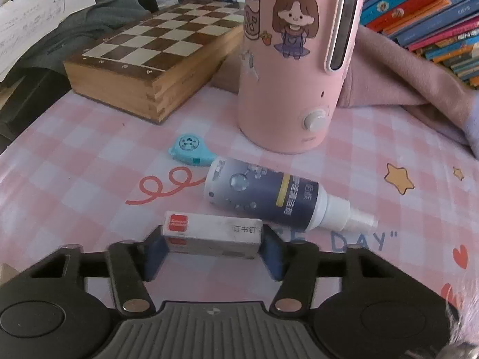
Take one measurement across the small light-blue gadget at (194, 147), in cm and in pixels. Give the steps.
Actual span ~ 2.4 cm
Endpoints: (185, 163), (201, 138)
Apparent span = sqrt((201 - 185)**2 + (163 - 138)**2) = 30 px
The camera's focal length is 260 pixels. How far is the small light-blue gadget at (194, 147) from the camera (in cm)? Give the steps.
Depth = focal length * actual span / apparent span = 260 * 2.4 / 30 = 20.8 cm
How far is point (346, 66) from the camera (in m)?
0.152
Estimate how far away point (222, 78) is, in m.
0.278
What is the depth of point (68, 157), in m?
0.216
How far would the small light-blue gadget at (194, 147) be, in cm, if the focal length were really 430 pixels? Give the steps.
Depth = focal length * actual span / apparent span = 430 * 2.4 / 30 = 34.4 cm
